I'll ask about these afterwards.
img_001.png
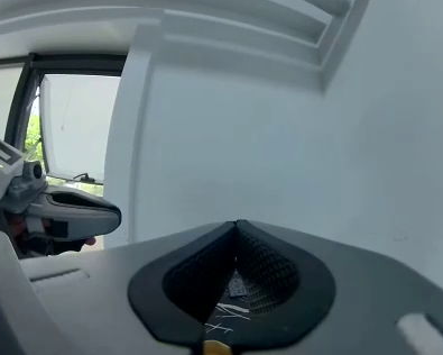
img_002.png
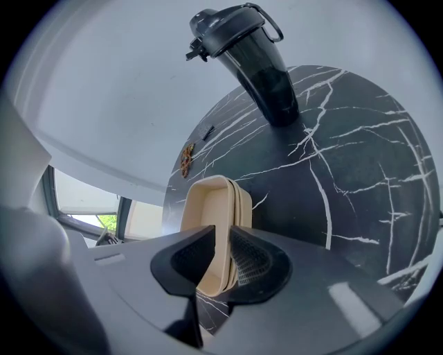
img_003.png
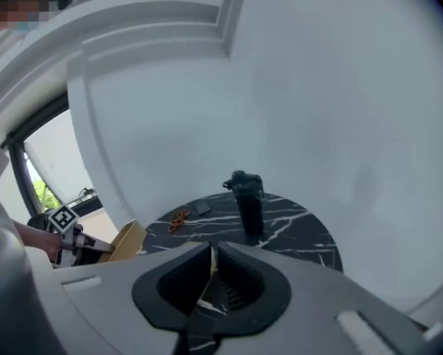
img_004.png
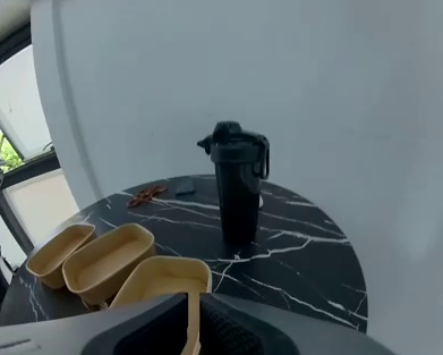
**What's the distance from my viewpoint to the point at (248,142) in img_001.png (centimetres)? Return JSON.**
{"answer_cm": 71.8}

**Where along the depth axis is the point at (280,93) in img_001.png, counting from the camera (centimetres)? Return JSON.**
{"answer_cm": 72.1}

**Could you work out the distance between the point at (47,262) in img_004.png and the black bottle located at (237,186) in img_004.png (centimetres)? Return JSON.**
{"answer_cm": 45.0}

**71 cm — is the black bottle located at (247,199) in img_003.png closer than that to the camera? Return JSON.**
{"answer": true}

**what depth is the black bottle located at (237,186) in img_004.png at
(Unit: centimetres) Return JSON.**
{"answer_cm": 27.6}

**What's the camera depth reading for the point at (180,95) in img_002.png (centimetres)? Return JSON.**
{"answer_cm": 40.8}

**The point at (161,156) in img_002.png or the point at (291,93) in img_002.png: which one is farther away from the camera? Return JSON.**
{"answer": "point at (161,156) in img_002.png"}

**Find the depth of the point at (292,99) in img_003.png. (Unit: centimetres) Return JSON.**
{"answer_cm": 49.7}

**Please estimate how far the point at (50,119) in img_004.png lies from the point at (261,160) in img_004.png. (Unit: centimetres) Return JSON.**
{"answer_cm": 77.4}

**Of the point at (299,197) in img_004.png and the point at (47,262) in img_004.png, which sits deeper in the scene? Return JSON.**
{"answer": "point at (299,197) in img_004.png"}

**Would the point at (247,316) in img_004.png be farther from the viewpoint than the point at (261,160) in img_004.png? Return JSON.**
{"answer": false}

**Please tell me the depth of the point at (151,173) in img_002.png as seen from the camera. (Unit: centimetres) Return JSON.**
{"answer_cm": 51.1}

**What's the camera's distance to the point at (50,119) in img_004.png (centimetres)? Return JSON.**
{"answer_cm": 47.3}

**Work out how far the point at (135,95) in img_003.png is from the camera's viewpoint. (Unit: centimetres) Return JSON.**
{"answer_cm": 51.9}

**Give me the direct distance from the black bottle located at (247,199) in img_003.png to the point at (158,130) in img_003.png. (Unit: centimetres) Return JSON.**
{"answer_cm": 59.0}

